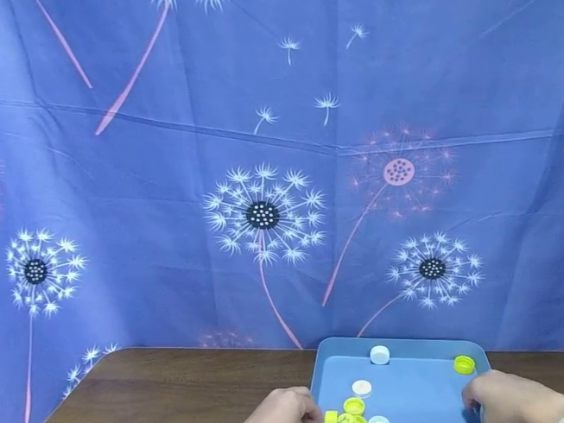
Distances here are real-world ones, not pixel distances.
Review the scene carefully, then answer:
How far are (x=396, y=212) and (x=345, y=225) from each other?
0.079 meters

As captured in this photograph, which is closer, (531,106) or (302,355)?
(531,106)

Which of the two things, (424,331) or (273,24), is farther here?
(424,331)

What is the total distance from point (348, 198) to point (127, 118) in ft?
1.050

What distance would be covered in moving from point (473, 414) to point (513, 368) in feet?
0.432

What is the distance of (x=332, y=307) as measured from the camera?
659 mm

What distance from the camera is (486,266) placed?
0.576 metres

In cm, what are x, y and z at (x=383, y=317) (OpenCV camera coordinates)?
(17.2, 19.9, 65.1)

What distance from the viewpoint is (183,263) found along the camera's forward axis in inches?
26.00

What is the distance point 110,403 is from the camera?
0.626m

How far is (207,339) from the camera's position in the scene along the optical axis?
2.369ft

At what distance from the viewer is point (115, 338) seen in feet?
2.481

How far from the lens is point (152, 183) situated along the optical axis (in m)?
0.621

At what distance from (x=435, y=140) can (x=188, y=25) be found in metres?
0.344

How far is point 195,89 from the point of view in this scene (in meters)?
0.559

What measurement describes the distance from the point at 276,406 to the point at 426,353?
317 millimetres

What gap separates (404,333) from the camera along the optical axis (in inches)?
25.62

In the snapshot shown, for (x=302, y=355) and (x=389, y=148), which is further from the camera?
(x=302, y=355)

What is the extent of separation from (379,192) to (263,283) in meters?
0.253

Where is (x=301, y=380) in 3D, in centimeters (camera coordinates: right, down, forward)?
(3.1, 30.6, 63.1)

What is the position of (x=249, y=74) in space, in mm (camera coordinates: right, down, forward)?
(-38, -191, 541)
